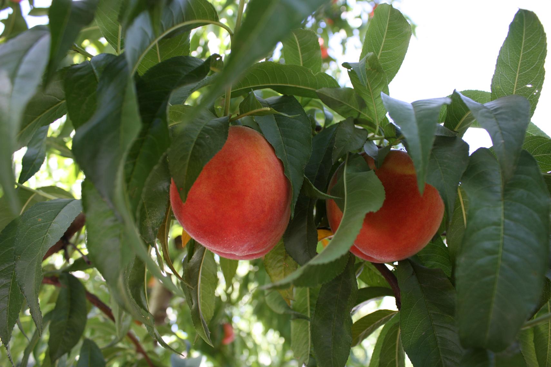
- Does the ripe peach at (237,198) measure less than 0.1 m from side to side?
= yes
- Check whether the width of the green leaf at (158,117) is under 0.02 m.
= no
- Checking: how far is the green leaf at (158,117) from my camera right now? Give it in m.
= 0.29
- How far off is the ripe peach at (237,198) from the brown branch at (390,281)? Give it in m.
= 0.14
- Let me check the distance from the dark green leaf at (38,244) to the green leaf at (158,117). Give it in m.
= 0.15
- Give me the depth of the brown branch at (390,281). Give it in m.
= 0.43
